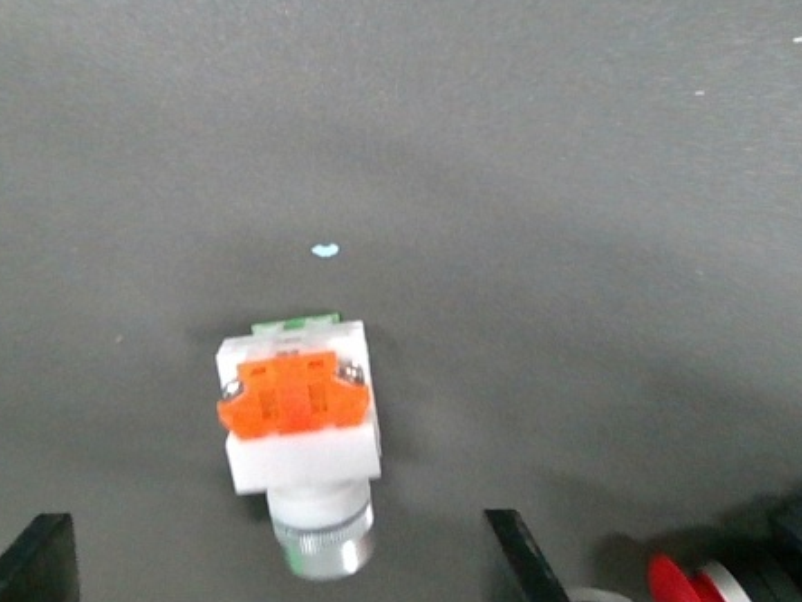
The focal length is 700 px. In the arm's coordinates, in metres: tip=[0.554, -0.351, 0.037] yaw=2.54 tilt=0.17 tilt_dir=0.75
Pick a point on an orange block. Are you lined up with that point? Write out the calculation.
Orange block: pixel (298, 427)
Where the gripper would land: (287, 518)
Offset right in the image ~ 0.004 m
Offset up in the image ~ 0.028 m
Image right, in the arm's axes = (cos(yaw), sin(yaw)) = (cos(2.54), sin(2.54)) = (-0.824, 0.566)
Image up, in the arm's axes = (-sin(yaw), cos(yaw)) = (-0.566, -0.824)
Move = offset right * image right + offset up * image up = 0.004 * (-0.824, 0.566) + 0.028 * (-0.566, -0.824) = (-0.019, -0.021) m
Target = tip + move = (0.554, -0.351) + (-0.019, -0.021) = (0.535, -0.372) m
Length of the move = sqrt((-0.019)**2 + (-0.021)**2) = 0.028 m
Lined up (within 0.02 m)? 0.028 >= 0.02, so no
